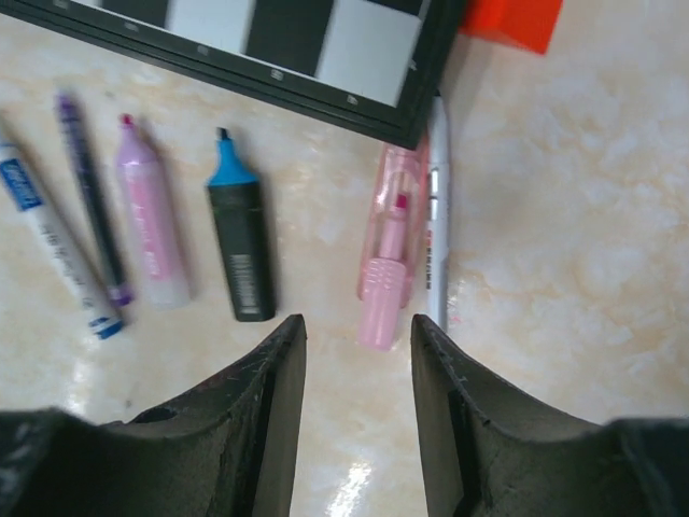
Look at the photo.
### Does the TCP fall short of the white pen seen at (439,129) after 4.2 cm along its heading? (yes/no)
yes

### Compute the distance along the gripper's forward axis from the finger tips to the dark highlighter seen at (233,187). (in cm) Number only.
9.3

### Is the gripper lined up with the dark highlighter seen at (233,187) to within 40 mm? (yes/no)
no

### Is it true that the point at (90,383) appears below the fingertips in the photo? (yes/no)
yes

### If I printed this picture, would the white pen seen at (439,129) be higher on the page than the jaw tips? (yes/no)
yes

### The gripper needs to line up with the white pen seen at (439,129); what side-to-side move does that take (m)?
0.035 right

